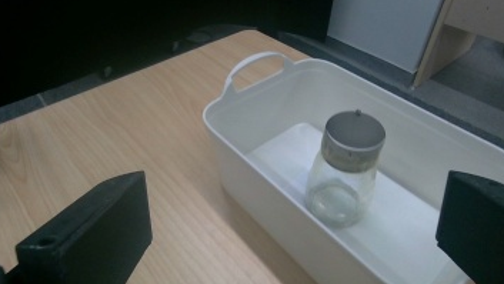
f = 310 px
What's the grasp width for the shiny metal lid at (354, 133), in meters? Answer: roughly 0.046 meters
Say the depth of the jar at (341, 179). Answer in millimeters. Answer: It's about 273 millimeters away.
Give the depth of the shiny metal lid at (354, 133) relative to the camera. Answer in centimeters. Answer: Around 26.1 centimeters.
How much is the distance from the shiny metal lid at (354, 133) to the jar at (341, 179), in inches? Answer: It's about 1.6 inches.
